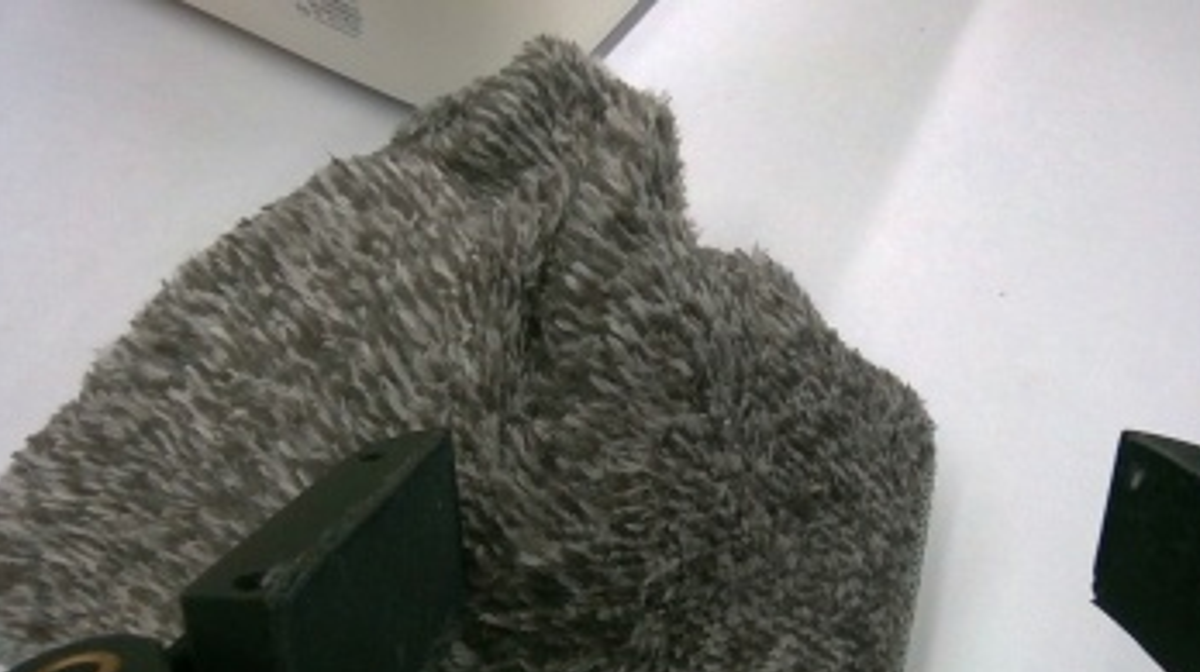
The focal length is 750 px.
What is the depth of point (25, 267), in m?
0.179
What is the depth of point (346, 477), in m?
0.074
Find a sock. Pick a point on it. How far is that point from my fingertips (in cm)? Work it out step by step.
Where the fingertips would meet: pixel (778, 463), depth ≈ 11.4 cm
Sock: pixel (553, 466), depth ≈ 10.3 cm
Ahead = object depth - fingertip depth = 10.3 - 11.4 = -1.1 cm
Right of the fingertips ≈ -3.2 cm
Down from the fingertips ≈ 0.0 cm
Distance = sqrt(ahead^2 + right^2 + down^2) = sqrt((-1.1)^2 + (-3.2)^2 + 0.0^2) = 3.4 cm
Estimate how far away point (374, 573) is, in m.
0.068
